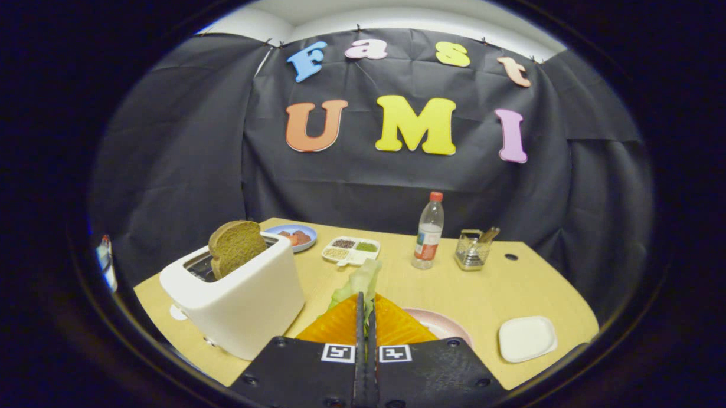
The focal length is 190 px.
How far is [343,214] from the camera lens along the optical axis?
0.887 metres

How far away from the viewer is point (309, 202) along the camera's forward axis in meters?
0.895

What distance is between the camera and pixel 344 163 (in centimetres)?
85.0

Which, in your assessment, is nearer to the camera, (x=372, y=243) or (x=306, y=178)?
(x=372, y=243)

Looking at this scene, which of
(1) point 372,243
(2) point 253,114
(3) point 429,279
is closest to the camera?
(3) point 429,279

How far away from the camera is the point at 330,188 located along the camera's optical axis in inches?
34.44

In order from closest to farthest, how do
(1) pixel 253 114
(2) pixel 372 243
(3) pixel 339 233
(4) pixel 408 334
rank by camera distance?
(4) pixel 408 334
(2) pixel 372 243
(3) pixel 339 233
(1) pixel 253 114

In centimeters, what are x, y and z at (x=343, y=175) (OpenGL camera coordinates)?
(-8.8, 15.0, -85.7)

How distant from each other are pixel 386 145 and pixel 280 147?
1.735 feet

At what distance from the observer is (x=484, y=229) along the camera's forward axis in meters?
0.781

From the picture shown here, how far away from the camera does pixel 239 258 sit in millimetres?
197

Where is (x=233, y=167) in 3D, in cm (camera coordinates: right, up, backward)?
(-65.1, 21.3, -77.2)

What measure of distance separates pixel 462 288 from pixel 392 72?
106.7cm

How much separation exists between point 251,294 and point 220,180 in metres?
0.806

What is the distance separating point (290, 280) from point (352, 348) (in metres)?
0.238

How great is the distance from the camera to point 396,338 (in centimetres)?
7.2

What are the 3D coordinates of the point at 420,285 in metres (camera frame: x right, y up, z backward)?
(0.137, -0.224, -0.404)

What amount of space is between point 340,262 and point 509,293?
1.521 feet

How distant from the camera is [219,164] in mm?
686

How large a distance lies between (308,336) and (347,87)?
1.040 metres

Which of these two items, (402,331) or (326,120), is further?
(326,120)

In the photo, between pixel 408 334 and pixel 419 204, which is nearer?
pixel 408 334

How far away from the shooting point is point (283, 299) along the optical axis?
0.235 metres
